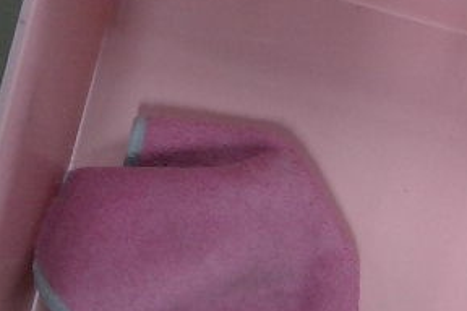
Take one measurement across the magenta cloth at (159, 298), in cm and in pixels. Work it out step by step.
Physical size ≈ 13.7 cm
Opposite edges: (44, 298), (357, 298)
Apparent size = 357 - 44 = 313 px
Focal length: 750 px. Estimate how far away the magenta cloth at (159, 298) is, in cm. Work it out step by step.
Depth = focal length * physical size / apparent size = 750 * 13.7 / 313 = 32.8 cm
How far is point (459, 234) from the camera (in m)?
0.361
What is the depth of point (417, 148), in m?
0.356
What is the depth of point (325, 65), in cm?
34.9
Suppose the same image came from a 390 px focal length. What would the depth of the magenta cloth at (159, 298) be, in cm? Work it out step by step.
Depth = focal length * physical size / apparent size = 390 * 13.7 / 313 = 17.1 cm
